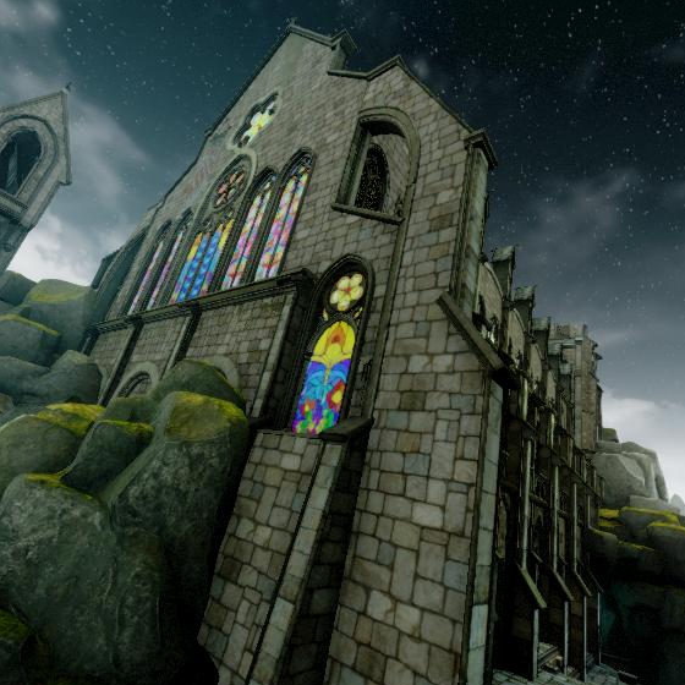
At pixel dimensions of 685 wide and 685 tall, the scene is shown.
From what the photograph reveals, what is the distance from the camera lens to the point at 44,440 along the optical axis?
936 cm

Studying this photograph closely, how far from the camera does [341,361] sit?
45.1 ft

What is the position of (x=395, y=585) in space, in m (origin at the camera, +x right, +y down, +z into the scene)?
(0.95, 4.29, 6.82)

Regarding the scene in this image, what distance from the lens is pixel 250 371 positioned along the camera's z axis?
11938mm

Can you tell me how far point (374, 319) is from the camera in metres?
10.0

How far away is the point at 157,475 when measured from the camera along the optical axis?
7449 millimetres

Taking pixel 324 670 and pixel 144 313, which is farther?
pixel 144 313

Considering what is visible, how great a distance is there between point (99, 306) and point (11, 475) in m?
19.4

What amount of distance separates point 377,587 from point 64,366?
17117 mm

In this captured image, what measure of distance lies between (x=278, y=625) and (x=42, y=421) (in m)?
7.63

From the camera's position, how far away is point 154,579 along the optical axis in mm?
6651

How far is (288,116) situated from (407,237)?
1284cm

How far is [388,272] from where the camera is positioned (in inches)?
412

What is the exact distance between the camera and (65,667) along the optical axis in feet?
19.5

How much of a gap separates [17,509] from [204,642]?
4336 mm

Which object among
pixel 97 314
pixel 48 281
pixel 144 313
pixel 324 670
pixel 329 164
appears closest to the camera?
pixel 324 670

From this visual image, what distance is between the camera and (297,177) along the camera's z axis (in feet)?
53.4

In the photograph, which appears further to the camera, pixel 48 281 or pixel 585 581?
pixel 585 581

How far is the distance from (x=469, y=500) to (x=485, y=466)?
65cm

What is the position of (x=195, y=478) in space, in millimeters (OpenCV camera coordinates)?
(-2838, 2640, 7595)

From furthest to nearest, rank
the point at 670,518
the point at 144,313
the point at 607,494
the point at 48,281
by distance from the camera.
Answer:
the point at 607,494 > the point at 670,518 > the point at 48,281 > the point at 144,313

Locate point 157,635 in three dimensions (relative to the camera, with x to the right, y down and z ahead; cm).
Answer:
(-303, 480, 640)
